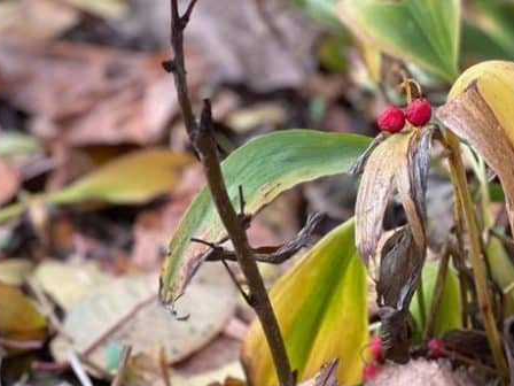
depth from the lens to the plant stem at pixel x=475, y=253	22.7 inches.
